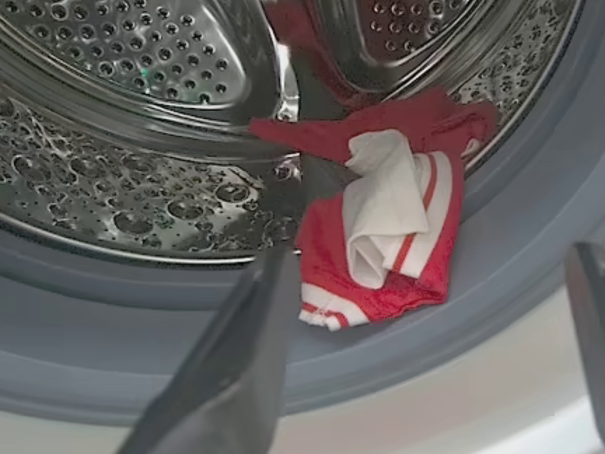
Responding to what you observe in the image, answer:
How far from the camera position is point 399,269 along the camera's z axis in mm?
257

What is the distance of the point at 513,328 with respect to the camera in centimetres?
26.1

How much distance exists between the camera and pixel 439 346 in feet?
0.881

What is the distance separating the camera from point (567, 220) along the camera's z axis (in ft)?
0.776

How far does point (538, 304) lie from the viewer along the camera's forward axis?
25.5 cm

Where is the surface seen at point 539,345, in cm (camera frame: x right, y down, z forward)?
(9.5, 4.8, 26.3)

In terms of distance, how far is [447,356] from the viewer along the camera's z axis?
27.0 centimetres

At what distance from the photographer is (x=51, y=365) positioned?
274 mm

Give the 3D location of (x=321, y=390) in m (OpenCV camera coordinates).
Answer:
(0.009, 0.066, 0.278)

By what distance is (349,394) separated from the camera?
278 mm

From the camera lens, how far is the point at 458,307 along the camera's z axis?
264 mm

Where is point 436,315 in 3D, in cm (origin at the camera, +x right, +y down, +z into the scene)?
(5.4, 3.6, 26.7)
